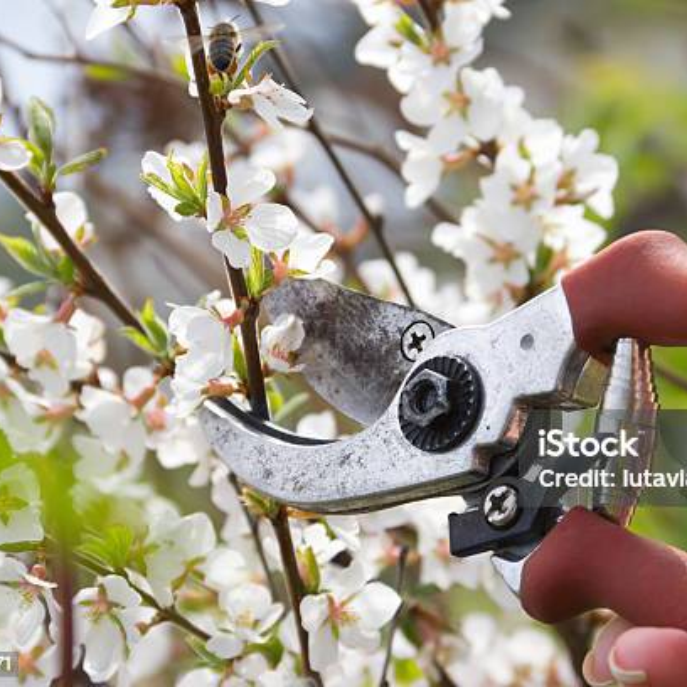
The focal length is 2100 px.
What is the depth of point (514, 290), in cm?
58.4
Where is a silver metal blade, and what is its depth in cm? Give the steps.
Position in the image: (352, 342)
Edge pixels: (273, 288), (403, 378)
Size in the image = sqrt((403 - 273)^2 + (378 - 288)^2) = 158 px
Actual size: about 3.8 cm
Distance = focal length * actual size / size in the image = 2100 * 3.8 / 158 = 50.5 cm
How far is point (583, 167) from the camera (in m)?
0.57
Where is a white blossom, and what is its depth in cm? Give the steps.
Position in the image: (248, 216)
Edge pixels: (244, 164), (250, 263)
Size in the image = sqrt((250 - 244)^2 + (263 - 164)^2) = 99 px
Actual size: about 2.2 cm
Distance = focal length * actual size / size in the image = 2100 * 2.2 / 99 = 46.7 cm
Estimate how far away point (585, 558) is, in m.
0.46
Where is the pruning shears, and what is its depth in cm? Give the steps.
Position in the image: (443, 415)
Edge pixels: (204, 408), (652, 425)
Size in the image = sqrt((652 - 204)^2 + (425 - 408)^2) = 448 px
Actual size: about 10.3 cm
Distance = focal length * actual size / size in the image = 2100 * 10.3 / 448 = 48.3 cm
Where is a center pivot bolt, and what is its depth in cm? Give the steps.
Position in the image: (440, 403)
Edge pixels: (420, 448), (460, 359)
Size in the image = sqrt((460 - 420)^2 + (448 - 359)^2) = 98 px
Actual size: about 2.2 cm
Distance = focal length * actual size / size in the image = 2100 * 2.2 / 98 = 47.1 cm
